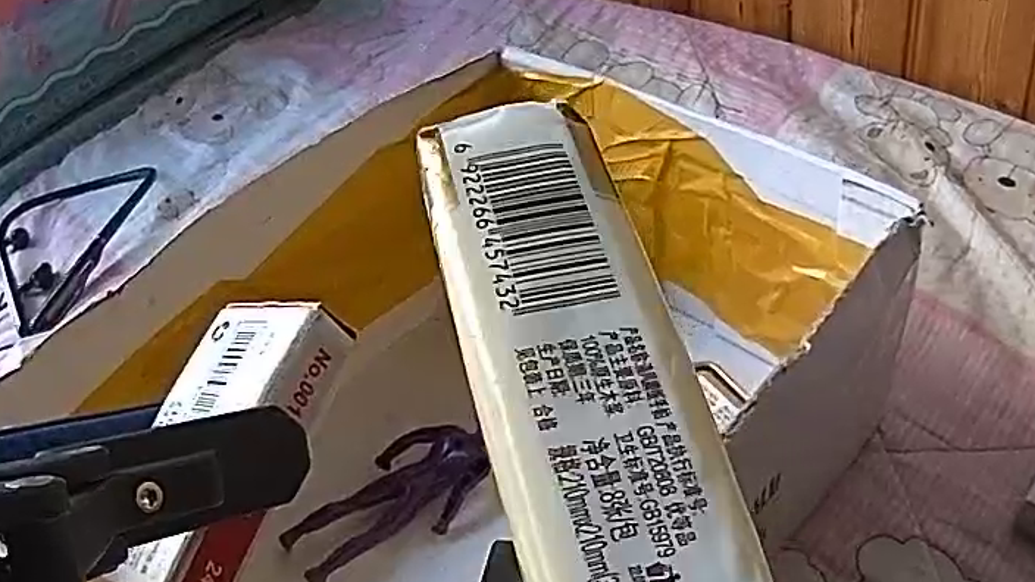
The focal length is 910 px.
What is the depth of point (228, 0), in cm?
78.2
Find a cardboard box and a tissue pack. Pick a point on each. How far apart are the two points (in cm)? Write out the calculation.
Cardboard box: pixel (829, 400), depth ≈ 29.9 cm
Tissue pack: pixel (587, 371), depth ≈ 9.9 cm
Offset in the image plane ≈ 7.6 cm
Depth offset = 29.9 - 9.9 = 20.0 cm
Distance = √(offset in the image plane² + depth offset²) = √(7.6² + 20.0²) = 21.4 cm
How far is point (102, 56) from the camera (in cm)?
70.2
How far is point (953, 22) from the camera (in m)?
0.547
